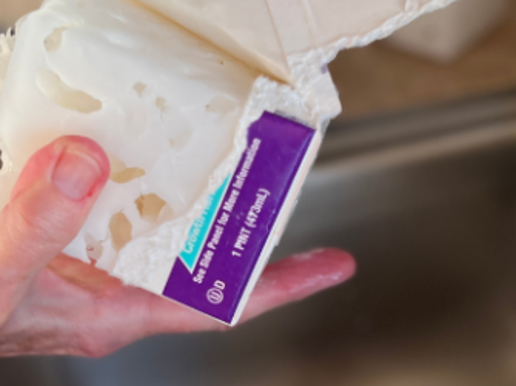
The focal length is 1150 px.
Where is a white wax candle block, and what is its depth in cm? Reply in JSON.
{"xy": [120, 111], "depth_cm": 36.5}
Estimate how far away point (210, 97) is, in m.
0.366
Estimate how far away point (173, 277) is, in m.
0.379
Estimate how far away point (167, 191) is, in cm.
37.0
